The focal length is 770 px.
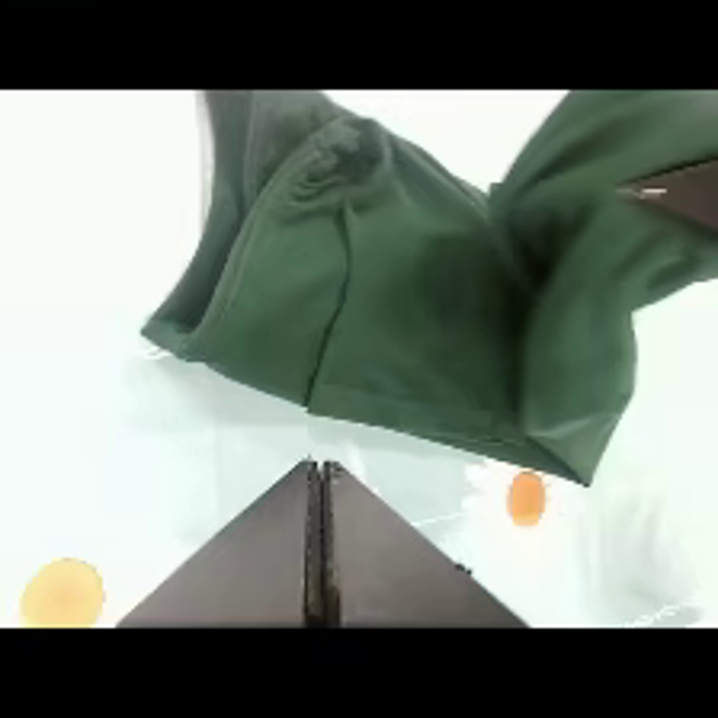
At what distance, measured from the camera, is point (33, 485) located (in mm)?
346

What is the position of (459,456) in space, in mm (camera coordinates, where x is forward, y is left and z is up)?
(491, -80, -54)

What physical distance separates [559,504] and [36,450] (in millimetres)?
356

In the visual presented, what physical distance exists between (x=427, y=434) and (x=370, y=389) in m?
0.053

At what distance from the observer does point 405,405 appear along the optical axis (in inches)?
17.99

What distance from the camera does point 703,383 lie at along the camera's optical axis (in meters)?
0.650

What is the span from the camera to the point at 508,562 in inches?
20.08

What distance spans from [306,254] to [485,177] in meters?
0.167

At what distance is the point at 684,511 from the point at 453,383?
0.285 meters

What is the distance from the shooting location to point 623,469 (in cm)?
58.3

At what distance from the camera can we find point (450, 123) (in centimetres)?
50.4

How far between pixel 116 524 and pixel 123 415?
52mm

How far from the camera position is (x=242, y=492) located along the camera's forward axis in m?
0.405

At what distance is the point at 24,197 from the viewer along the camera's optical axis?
0.352 meters

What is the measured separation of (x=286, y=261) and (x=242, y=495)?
0.416ft

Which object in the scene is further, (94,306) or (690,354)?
(690,354)

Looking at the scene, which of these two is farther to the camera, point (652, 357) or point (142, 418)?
point (652, 357)

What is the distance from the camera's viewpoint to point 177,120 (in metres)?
0.397

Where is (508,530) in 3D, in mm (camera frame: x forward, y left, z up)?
(512, -115, -106)

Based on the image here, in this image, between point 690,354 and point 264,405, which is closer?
point 264,405

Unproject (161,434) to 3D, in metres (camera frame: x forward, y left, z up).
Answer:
(0.382, 0.086, -0.031)
